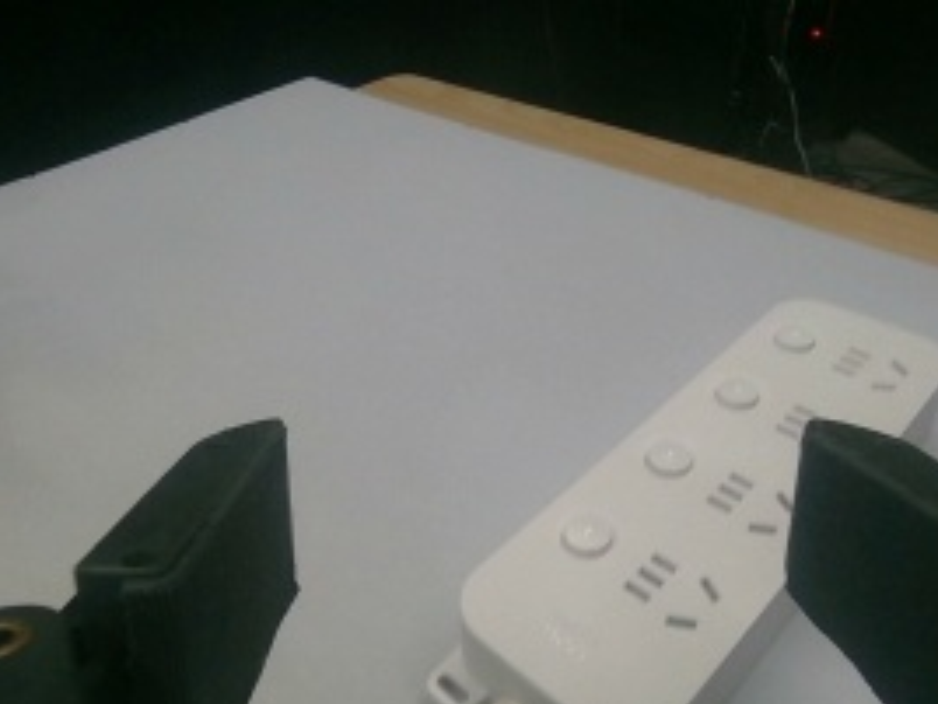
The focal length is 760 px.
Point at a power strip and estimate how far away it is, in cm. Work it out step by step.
Pixel: (624, 604)
Edge pixels: (601, 465), (789, 604)
Apparent size = √((789 - 601)² + (604 - 465)²) = 234 px
Real size ≈ 6.7 cm
Depth = focal length · real size / apparent size = 760 · 6.7 / 234 = 21.8 cm
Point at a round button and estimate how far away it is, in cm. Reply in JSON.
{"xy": [589, 534], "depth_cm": 22.1}
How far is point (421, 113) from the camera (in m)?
0.583
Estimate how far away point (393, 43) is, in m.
0.973
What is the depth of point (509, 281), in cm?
39.0
